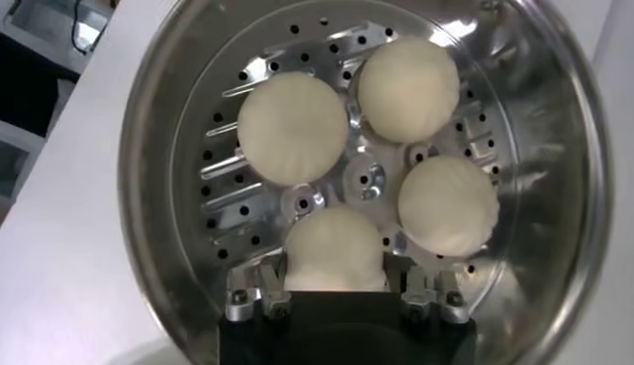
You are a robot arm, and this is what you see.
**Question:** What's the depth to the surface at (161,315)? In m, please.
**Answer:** About 0.156 metres.

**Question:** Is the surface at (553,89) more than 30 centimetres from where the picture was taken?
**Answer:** no

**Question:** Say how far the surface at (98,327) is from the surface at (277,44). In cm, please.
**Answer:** It's about 34.6 centimetres.

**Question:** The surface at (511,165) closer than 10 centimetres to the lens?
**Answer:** no

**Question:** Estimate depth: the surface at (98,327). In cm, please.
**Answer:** Approximately 34.4 centimetres.

